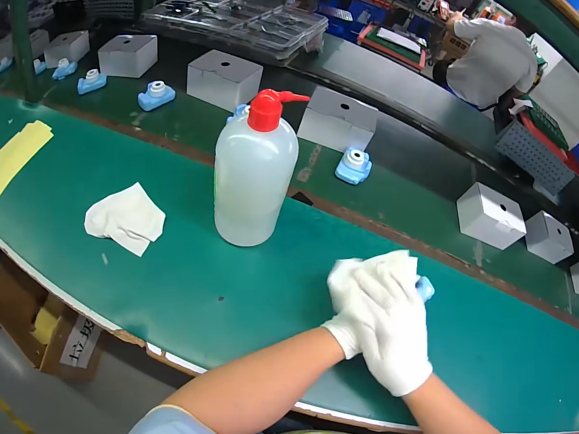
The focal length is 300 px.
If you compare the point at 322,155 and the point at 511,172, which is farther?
the point at 511,172

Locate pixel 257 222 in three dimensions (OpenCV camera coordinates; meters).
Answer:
(-0.043, 0.007, 0.396)

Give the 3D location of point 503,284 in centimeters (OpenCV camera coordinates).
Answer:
(45.2, 13.6, 50.1)

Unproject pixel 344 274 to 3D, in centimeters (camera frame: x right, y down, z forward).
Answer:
(6.7, 7.0, 35.5)

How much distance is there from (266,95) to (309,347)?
27.8cm

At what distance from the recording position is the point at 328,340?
0.33m

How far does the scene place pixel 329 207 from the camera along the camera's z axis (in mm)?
514

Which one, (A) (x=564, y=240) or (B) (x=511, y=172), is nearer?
(A) (x=564, y=240)

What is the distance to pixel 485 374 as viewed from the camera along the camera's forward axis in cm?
38.7

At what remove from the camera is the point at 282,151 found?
327mm

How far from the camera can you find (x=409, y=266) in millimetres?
341

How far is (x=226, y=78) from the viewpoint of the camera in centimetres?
54.9

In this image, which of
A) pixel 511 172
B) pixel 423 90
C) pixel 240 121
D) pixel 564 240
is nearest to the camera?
pixel 240 121

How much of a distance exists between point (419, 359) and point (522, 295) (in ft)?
1.34

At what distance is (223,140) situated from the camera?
1.049 ft

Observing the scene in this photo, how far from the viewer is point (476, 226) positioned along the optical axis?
53.6 centimetres

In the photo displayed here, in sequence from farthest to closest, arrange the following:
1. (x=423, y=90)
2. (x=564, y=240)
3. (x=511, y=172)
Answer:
(x=423, y=90) > (x=511, y=172) > (x=564, y=240)

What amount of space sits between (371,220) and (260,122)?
0.31m

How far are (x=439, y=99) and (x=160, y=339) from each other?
1.08 meters

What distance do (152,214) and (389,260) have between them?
35.2cm

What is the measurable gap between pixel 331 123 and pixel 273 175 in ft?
0.92

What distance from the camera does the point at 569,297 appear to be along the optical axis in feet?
1.82
